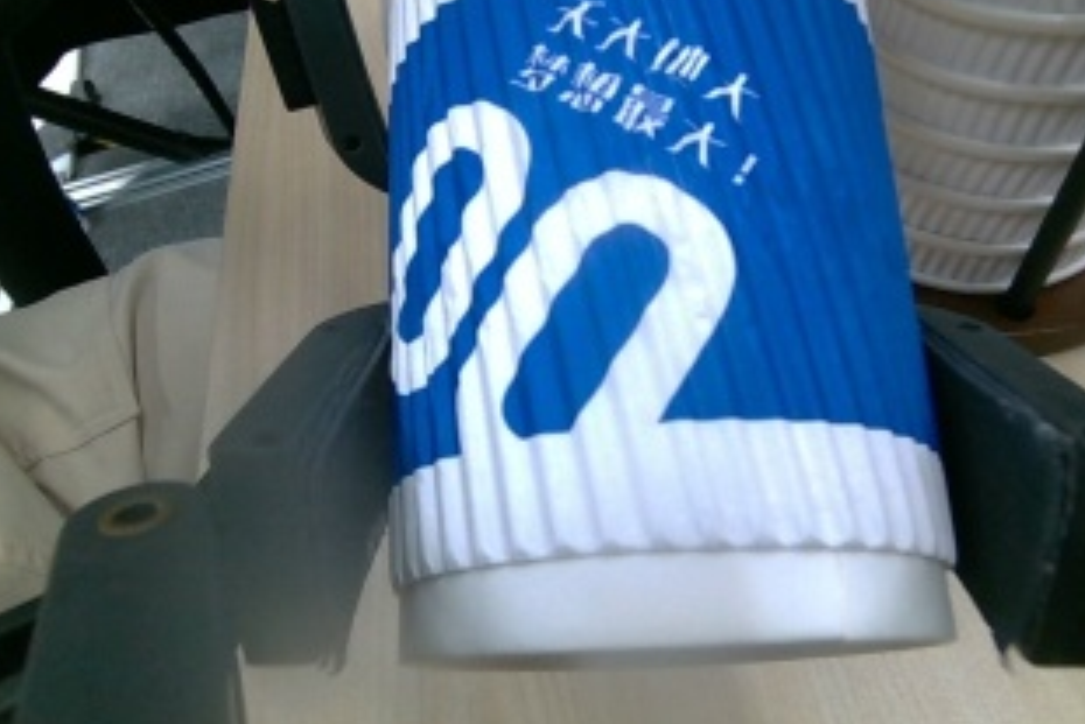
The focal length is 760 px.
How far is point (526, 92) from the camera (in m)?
0.068
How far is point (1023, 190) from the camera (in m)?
0.165
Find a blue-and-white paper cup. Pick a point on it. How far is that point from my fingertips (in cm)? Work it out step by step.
Where the fingertips would meet: at (633, 351), depth ≈ 11.2 cm
Blue-and-white paper cup: at (670, 491), depth ≈ 5.8 cm
Forward = object depth - fingertip depth = 5.8 - 11.2 = -5.4 cm
Right of the fingertips ≈ -0.1 cm
Down from the fingertips ≈ 0.8 cm
Distance = √(forward² + right² + down²) = √((-5.4)² + (-0.1)² + 0.8²) = 5.5 cm
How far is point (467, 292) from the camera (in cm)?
6.7
